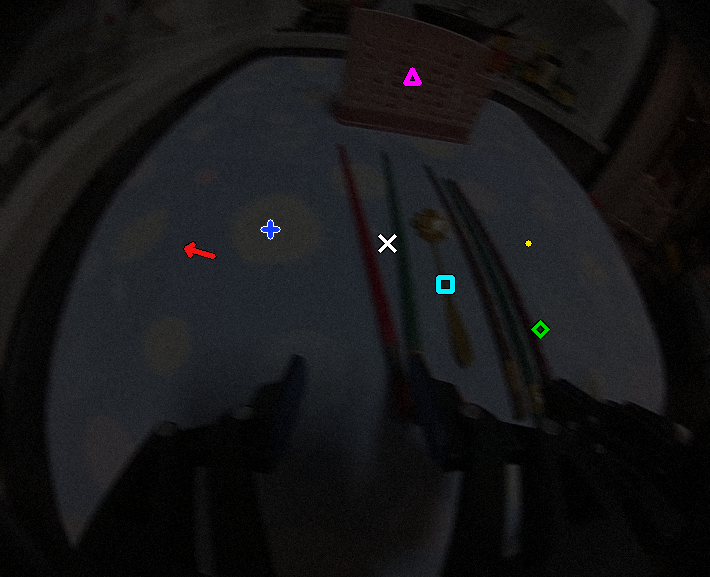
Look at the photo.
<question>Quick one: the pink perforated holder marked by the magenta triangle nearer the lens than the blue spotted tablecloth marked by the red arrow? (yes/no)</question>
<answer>No.</answer>
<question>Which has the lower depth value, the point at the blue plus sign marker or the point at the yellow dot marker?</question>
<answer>The point at the blue plus sign marker.</answer>
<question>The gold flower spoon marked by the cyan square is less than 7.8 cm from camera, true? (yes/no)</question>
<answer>No.</answer>
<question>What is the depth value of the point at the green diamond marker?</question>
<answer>17.2 cm.</answer>
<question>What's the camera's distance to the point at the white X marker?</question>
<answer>18.6 cm.</answer>
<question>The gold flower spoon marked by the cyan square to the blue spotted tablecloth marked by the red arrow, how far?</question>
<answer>17.5 cm.</answer>
